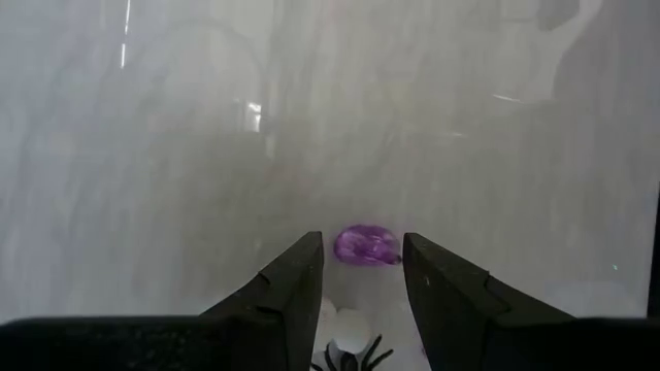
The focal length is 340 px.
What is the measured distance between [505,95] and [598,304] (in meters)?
0.118

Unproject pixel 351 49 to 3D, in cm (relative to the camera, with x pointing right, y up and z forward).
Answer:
(0.6, 4.6, 11.1)

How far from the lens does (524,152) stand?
141 millimetres

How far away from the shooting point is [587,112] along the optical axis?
154mm

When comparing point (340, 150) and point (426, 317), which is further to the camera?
point (340, 150)

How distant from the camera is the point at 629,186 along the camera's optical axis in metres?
0.168

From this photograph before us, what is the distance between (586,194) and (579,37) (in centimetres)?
7.2

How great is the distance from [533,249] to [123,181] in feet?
0.521

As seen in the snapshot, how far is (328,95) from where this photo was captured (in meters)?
0.109

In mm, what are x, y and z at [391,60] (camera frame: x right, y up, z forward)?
(20, 45, 116)

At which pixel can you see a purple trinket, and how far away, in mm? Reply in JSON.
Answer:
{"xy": [367, 245], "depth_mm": 110}

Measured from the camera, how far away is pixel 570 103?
14.9 centimetres

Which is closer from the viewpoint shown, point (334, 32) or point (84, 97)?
point (84, 97)

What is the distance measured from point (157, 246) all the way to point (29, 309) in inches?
1.28

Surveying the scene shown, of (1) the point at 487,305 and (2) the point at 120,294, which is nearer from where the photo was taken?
(1) the point at 487,305

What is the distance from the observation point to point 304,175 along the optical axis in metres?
0.108

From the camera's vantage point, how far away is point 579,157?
0.153m

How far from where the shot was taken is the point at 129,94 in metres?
0.089
